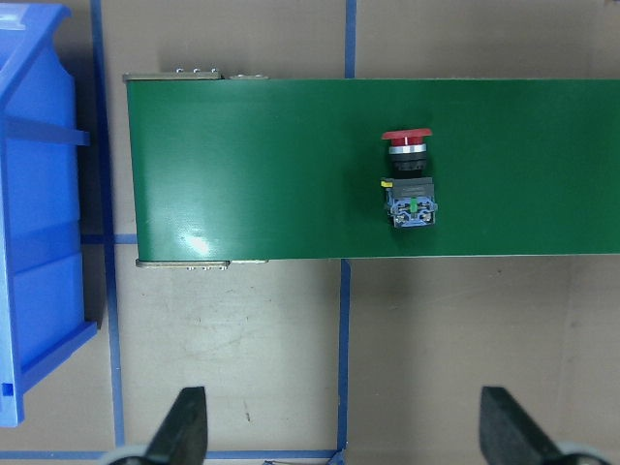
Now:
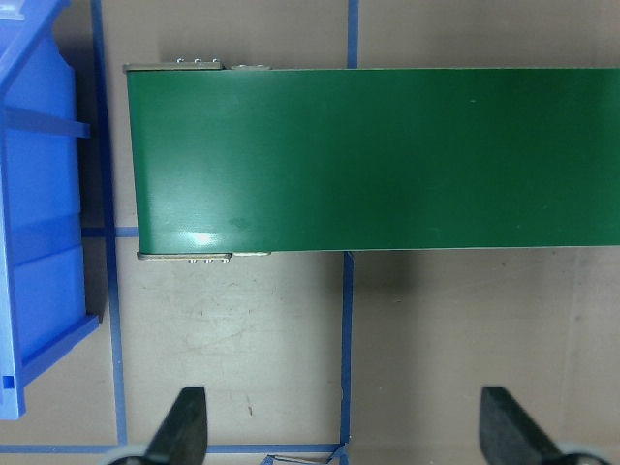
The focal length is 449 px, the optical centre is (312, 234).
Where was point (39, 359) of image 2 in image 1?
[38, 366]
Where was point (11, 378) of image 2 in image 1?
[10, 385]
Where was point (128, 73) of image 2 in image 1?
[128, 82]
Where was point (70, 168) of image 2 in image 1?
[69, 175]
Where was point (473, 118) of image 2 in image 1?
[468, 128]
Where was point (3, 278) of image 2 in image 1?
[3, 286]
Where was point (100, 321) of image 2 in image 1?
[98, 327]
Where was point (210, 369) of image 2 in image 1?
[208, 375]
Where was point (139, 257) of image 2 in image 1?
[138, 264]
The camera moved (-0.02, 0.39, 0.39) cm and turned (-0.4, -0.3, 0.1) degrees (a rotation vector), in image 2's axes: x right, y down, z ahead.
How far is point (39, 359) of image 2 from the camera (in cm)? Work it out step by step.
Same point in image 1: (38, 366)
Lens distortion: small
Without the rotation = (38, 366) rotated by (0.4, 0.3, -0.1) degrees = (42, 363)
Disparity in y = 363 - 359 = 4 px, too small to triangulate
Depth ≈ 35.5 cm
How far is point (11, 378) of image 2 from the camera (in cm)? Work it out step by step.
Same point in image 1: (10, 385)
Lens distortion: small
Without the rotation = (10, 385) rotated by (0.4, 0.3, -0.1) degrees = (14, 382)
Disparity in y = 382 - 378 = 4 px, too small to triangulate
Depth ≈ 32.3 cm
